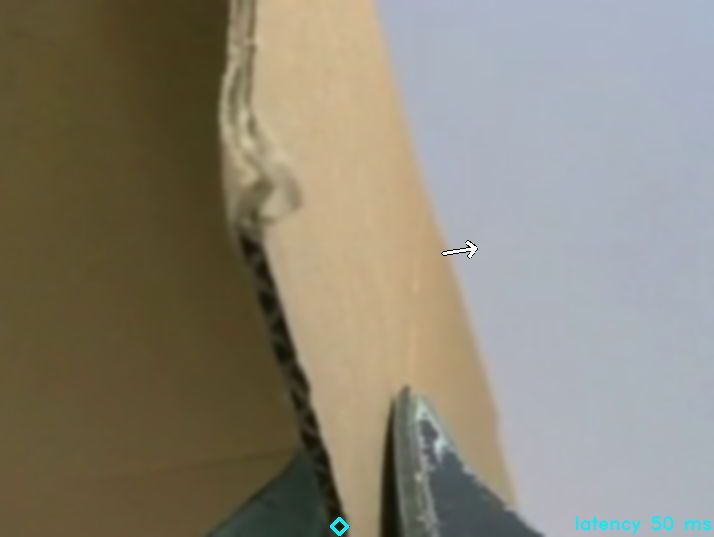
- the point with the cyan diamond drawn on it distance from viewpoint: 3 inches
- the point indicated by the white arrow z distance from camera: 27 inches
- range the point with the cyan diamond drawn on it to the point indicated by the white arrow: 24 inches
